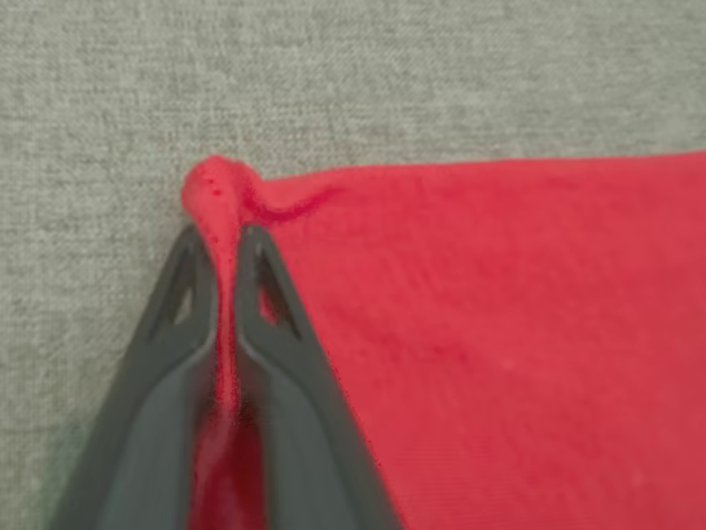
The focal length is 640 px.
In terms of depth, which comes first from the camera: the point at (461, 520) or the point at (527, 213)? Tell me briefly.
The point at (461, 520) is closer to the camera.
Which is farther out, the point at (496, 183) or the point at (384, 376)? Tell me briefly.
Looks like the point at (496, 183).
distance from the point at (527, 213) to the point at (461, 520)? Tell me briefly.
Looks like 58 mm.
Is it more than 310 mm from the camera to the garment at (675, 388)?
no
Say how far the garment at (675, 388) is from the point at (64, 7). Tell me briefly.
Estimated: 130 mm.
What's the distance from my viewpoint to the point at (397, 166)? Tell me briefly.
121 mm.
Check: the point at (64, 7) nearer than 200 mm to camera?
yes
